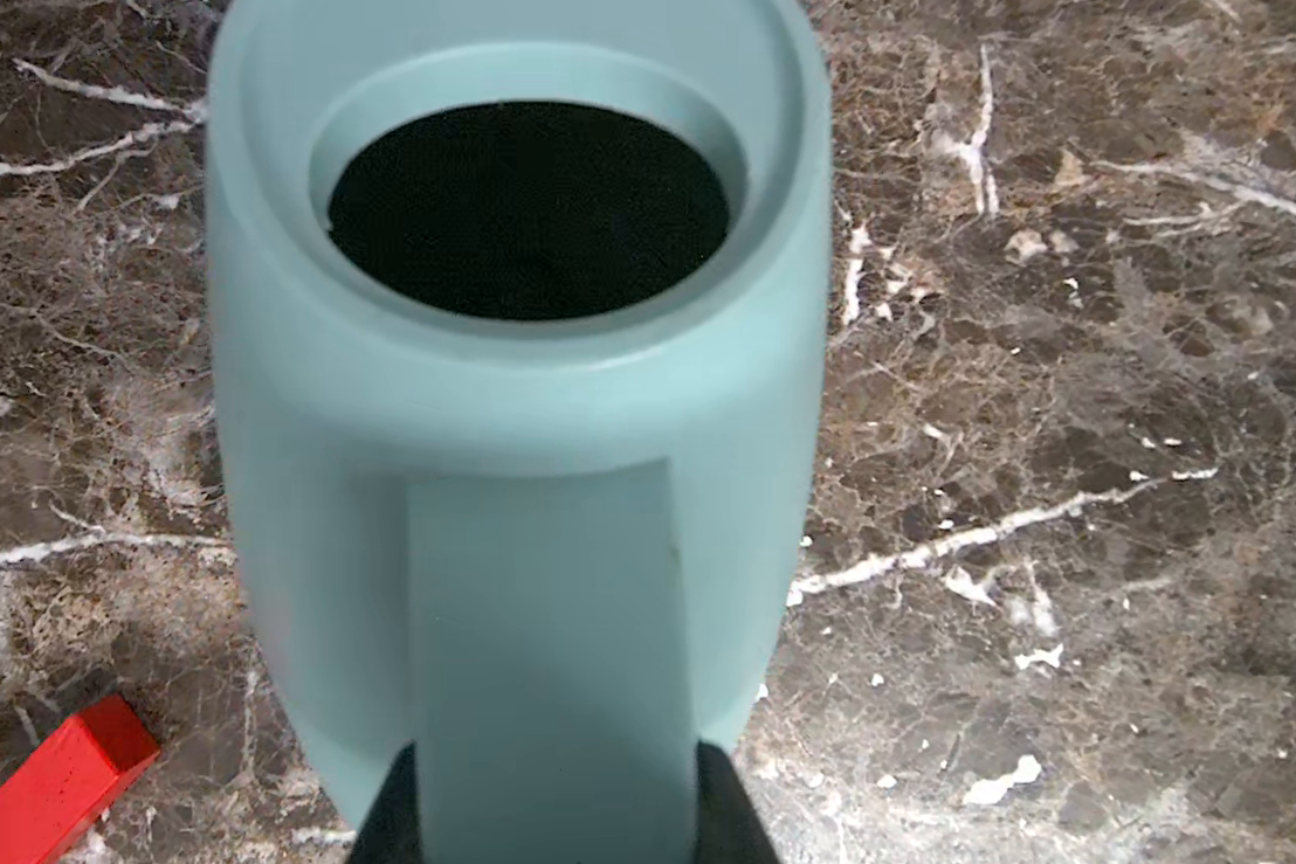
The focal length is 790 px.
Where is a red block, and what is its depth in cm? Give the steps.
Location: (88, 760)
Edge pixels: (22, 764), (88, 827)
Apparent size = √((88 − 22)² + (827 − 764)²) = 91 px
Real size ≈ 3.1 cm
Depth = focal length × real size ÷ apparent size = 790 × 3.1 ÷ 91 = 26.9 cm
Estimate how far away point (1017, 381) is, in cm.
30.7
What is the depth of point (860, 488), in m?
0.30
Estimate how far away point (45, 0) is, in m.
0.36
